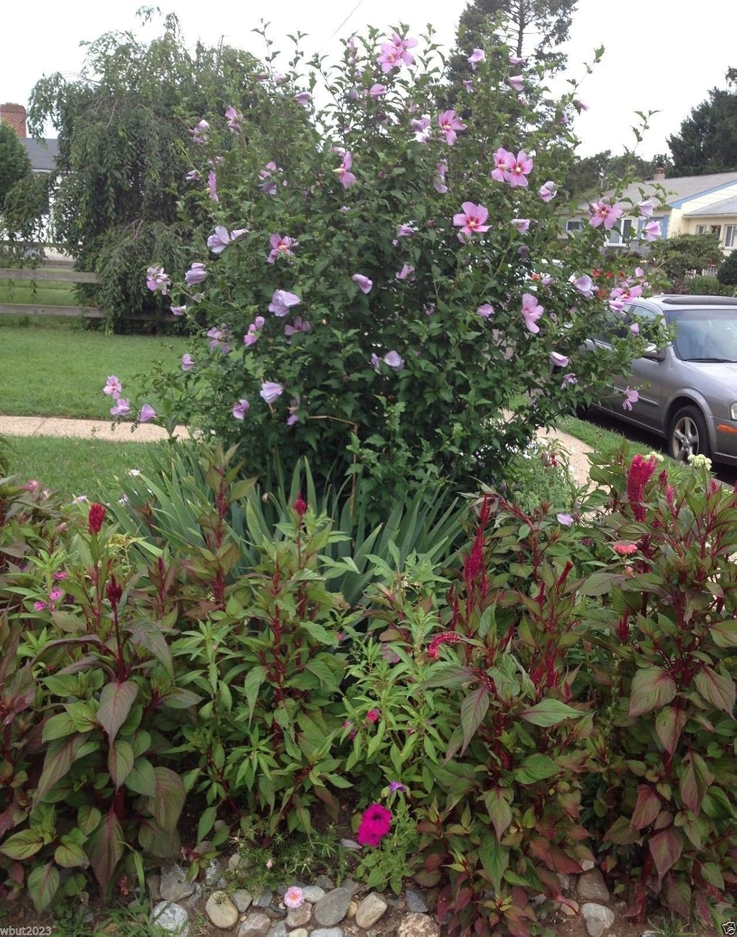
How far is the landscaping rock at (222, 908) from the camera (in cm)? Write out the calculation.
Edges: (210, 894), (232, 928)
True span ≈ 10.1 cm
Span in pixels = √((232 − 210)² + (928 − 894)²) = 40 px
Focal length ≈ 830 px
Distance from the camera = focal length × true span / span in pixels = 830 × 10.1 / 40 = 209.6 cm
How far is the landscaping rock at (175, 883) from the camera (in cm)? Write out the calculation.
Edges: (177, 863), (177, 902)
True span ≈ 10.0 cm
Span in pixels = 902 − 863 = 39 px
Distance from the camera = focal length × true span / span in pixels = 830 × 10.0 / 39 = 212.8 cm
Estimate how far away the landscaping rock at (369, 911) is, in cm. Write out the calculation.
Edges: (383, 896), (356, 925)
True span ≈ 9.9 cm
Span in pixels = √((383 − 356)² + (925 − 896)²) = 40 px
Distance from the camera = focal length × true span / span in pixels = 830 × 9.9 / 40 = 205.4 cm
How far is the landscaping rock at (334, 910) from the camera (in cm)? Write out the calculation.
Edges: (332, 889), (332, 927)
True span ≈ 9.3 cm
Span in pixels = 927 − 889 = 38 px
Distance from the camera = focal length × true span / span in pixels = 830 × 9.3 / 38 = 203.1 cm
